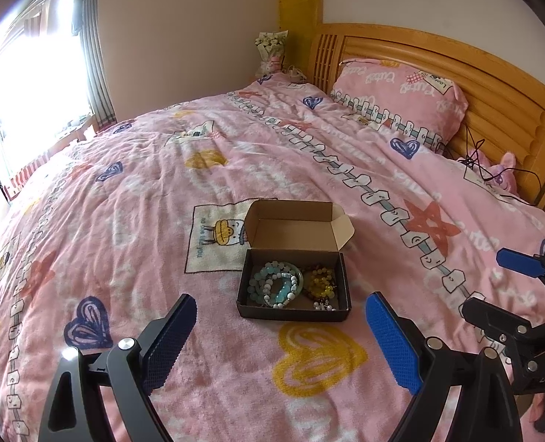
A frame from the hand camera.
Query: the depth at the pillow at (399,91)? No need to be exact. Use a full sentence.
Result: The distance from the camera to the pillow at (399,91) is 28 inches.
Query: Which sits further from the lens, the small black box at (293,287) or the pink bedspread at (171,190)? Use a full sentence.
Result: Depth comparison of the pink bedspread at (171,190) and the small black box at (293,287): the farther is the pink bedspread.
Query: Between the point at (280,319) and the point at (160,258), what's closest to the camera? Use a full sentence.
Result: Between the point at (160,258) and the point at (280,319), the nearer to the camera turns out to be the point at (280,319).
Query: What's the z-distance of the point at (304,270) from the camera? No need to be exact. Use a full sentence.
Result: The z-distance from the camera to the point at (304,270) is 14 inches.
